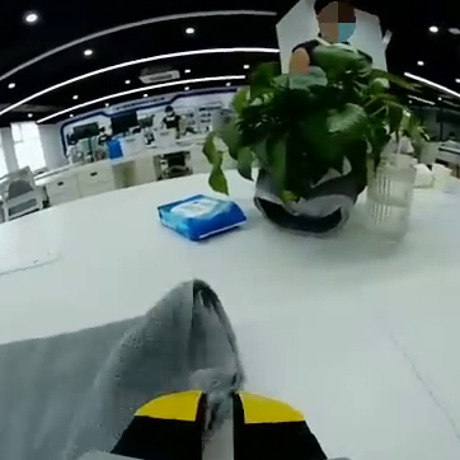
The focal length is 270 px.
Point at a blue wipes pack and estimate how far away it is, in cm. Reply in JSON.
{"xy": [200, 214], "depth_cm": 46.1}
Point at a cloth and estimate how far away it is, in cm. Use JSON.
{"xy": [64, 399], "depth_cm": 18.5}
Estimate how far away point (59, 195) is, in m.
2.31
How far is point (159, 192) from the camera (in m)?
0.82
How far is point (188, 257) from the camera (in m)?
0.40
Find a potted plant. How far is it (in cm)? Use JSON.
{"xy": [311, 131], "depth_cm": 29.5}
